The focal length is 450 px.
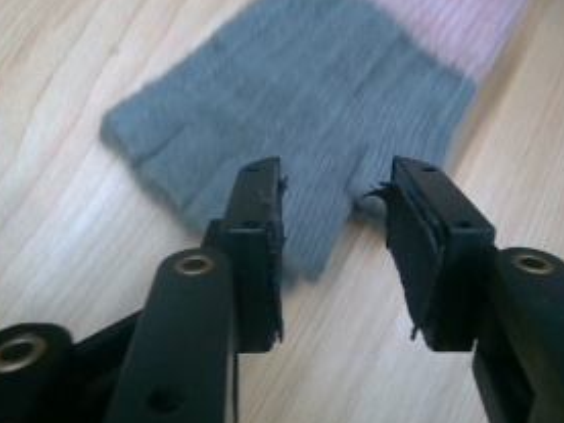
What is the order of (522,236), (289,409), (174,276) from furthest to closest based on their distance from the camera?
(522,236), (289,409), (174,276)

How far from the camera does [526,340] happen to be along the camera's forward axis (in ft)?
0.198

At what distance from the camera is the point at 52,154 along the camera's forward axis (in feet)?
0.552

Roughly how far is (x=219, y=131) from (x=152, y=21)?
0.064 m

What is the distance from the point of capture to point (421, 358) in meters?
0.156

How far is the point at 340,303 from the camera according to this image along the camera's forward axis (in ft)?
0.523

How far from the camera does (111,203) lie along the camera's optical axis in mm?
164

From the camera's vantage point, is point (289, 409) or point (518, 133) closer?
point (289, 409)

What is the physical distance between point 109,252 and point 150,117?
51mm

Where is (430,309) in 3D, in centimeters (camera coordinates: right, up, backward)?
(2.8, -1.9, -8.2)

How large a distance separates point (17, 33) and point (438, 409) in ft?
0.708

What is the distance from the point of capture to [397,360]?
15.5 centimetres

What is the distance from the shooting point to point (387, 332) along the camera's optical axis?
0.517 feet

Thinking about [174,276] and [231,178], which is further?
[231,178]

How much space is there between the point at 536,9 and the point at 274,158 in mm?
186

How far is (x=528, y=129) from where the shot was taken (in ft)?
0.619

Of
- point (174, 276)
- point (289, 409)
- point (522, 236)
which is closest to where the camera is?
point (174, 276)

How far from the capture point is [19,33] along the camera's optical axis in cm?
18.3

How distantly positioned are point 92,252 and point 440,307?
4.83 inches

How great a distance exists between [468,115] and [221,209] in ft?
0.376

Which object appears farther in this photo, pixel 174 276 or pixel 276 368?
pixel 276 368

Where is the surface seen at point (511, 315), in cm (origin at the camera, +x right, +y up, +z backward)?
(3.5, -1.6, -6.5)

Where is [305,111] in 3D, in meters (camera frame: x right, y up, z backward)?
(0.009, 0.038, -0.168)
